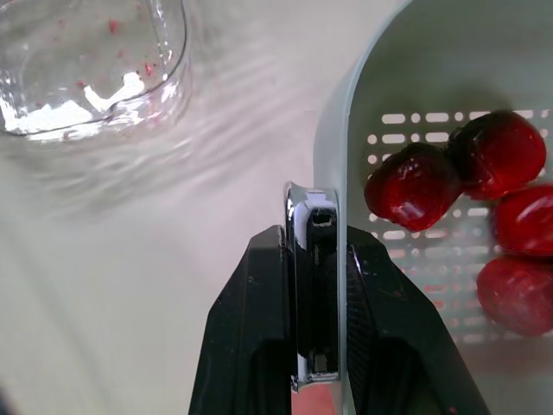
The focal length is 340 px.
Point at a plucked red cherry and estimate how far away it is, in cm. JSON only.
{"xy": [416, 186], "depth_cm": 11.9}
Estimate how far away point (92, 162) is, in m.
0.227
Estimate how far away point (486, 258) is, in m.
0.138
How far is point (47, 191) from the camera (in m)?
0.219
